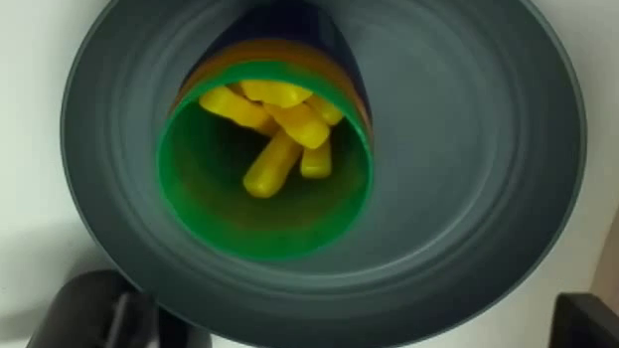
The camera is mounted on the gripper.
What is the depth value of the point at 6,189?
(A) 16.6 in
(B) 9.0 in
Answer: (A)
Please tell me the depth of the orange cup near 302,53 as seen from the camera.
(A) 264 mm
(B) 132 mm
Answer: (A)
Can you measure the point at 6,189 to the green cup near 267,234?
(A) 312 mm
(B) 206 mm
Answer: (B)
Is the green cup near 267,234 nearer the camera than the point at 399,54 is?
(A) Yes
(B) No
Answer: (A)
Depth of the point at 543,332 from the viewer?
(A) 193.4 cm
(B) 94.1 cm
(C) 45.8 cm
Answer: (C)
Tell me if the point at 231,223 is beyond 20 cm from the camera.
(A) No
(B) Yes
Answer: (B)
